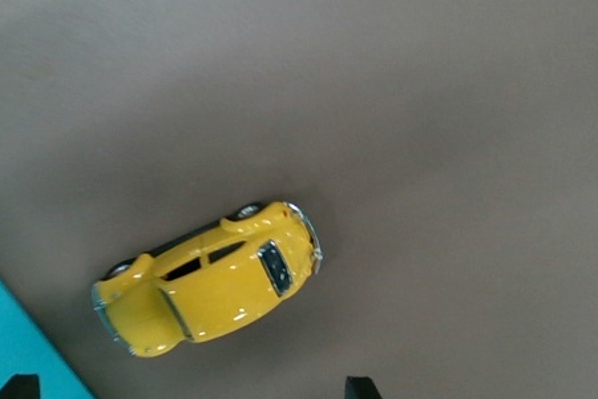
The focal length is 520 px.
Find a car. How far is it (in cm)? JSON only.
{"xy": [207, 285], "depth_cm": 22.7}
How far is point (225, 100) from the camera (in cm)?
23.7
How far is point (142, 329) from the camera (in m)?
0.241
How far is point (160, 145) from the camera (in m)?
0.242
